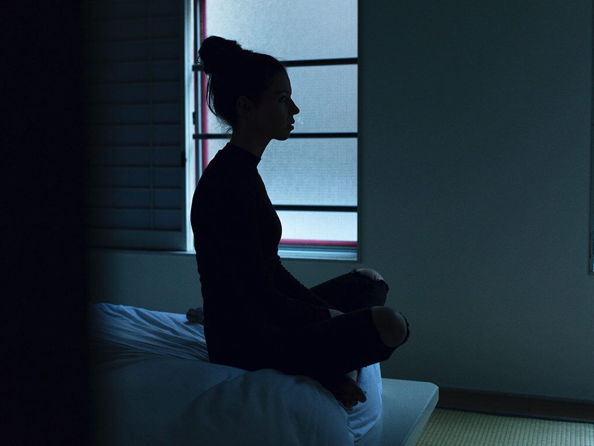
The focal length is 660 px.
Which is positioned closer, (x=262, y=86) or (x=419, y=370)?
(x=262, y=86)

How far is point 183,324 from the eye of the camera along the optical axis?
2188 millimetres

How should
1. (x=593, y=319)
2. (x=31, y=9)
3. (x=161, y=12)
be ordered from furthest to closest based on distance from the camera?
1. (x=161, y=12)
2. (x=593, y=319)
3. (x=31, y=9)

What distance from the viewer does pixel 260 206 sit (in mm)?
1691

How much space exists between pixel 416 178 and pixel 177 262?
1252 millimetres

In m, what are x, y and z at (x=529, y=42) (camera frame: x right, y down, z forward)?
(0.96, -0.74, 2.73)

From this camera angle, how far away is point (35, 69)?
0.34 meters

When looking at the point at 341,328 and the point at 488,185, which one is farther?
the point at 488,185

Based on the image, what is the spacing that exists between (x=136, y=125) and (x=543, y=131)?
1.96 m

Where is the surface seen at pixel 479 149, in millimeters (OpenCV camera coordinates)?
(778, -314, 2823)

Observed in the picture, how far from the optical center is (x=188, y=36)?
330 cm

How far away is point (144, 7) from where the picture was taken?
3.33 meters

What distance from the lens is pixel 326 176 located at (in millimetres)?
3174

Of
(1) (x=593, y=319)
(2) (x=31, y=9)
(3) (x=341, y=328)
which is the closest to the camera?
(2) (x=31, y=9)

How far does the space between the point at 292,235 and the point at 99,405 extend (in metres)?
2.87

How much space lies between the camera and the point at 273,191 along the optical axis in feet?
10.8

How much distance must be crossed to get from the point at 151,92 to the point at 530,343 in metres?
2.16

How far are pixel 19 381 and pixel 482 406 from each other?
8.55 ft

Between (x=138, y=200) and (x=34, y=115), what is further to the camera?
(x=138, y=200)

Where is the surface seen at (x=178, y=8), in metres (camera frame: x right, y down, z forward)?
(-0.58, -1.05, 3.26)

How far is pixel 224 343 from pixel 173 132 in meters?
1.83

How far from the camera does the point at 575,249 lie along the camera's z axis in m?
2.72

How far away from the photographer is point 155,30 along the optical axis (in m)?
3.32
